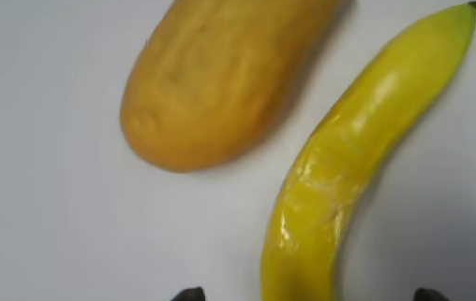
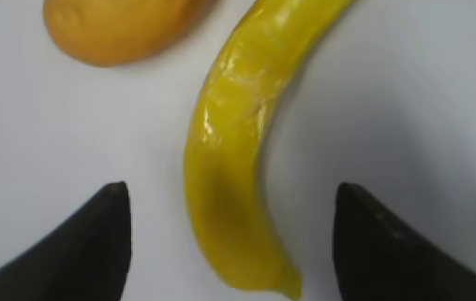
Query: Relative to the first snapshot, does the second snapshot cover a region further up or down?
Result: down
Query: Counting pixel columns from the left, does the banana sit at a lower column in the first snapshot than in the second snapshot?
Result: no
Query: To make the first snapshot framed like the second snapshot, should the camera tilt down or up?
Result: down
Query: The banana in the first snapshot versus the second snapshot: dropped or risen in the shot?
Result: dropped
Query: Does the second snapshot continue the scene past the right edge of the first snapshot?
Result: yes
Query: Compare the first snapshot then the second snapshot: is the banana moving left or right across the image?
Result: left
